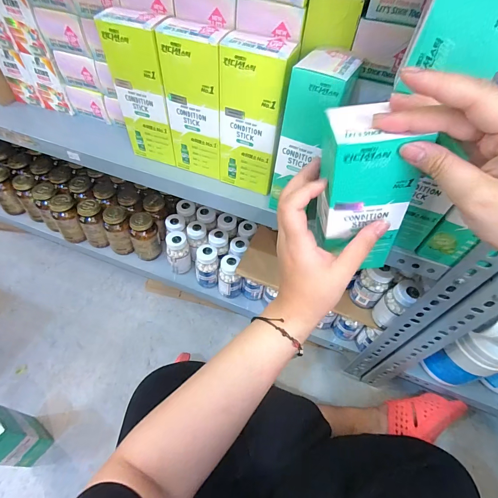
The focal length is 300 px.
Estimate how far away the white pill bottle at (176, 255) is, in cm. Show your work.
Edges: (175, 231), (181, 274)
Real span ≈ 9.5 cm
Apparent span = √((181 − 175)² + (274 − 231)²) = 43 px
Distance = focal length × real span / apparent span = 300 × 9.5 / 43 = 66.3 cm
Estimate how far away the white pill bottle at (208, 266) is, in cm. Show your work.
Edges: (207, 244), (207, 288)
Real span ≈ 9.3 cm
Apparent span = 288 − 244 = 44 px
Distance = focal length × real span / apparent span = 300 × 9.3 / 44 = 63.4 cm
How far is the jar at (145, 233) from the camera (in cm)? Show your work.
Edges: (139, 212), (150, 261)
Real span ≈ 11.3 cm
Apparent span = √((150 − 139)² + (261 − 212)²) = 50 px
Distance = focal length × real span / apparent span = 300 × 11.3 / 50 = 67.8 cm
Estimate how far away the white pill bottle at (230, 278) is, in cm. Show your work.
Edges: (231, 254), (229, 298)
Real span ≈ 9.0 cm
Apparent span = √((231 − 229)² + (298 − 254)²) = 44 px
Distance = focal length × real span / apparent span = 300 × 9.0 / 44 = 61.4 cm
